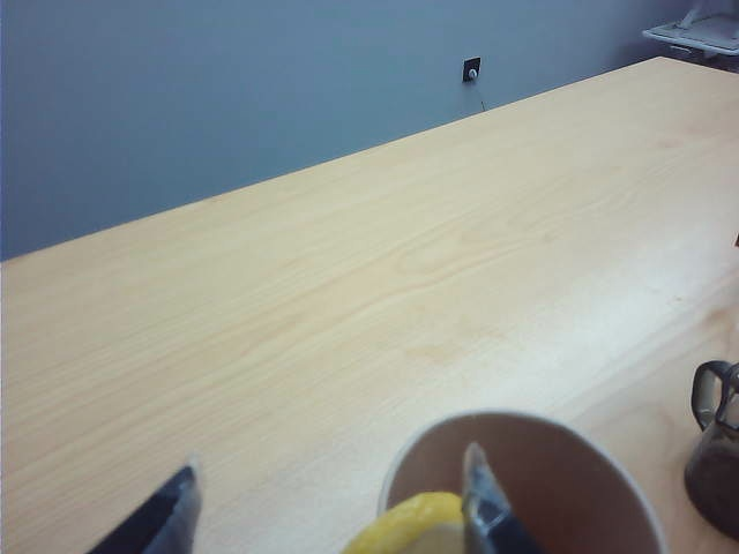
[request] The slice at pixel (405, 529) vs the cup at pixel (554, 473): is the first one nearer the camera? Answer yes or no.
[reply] yes
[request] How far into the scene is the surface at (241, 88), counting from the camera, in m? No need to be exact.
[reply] approximately 1.51 meters
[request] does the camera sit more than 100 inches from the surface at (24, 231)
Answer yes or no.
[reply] no
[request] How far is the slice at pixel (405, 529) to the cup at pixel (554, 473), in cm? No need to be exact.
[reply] approximately 8 centimeters
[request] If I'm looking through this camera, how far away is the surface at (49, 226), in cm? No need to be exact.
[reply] approximately 131 centimeters
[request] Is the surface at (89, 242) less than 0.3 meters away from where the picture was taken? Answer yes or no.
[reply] no
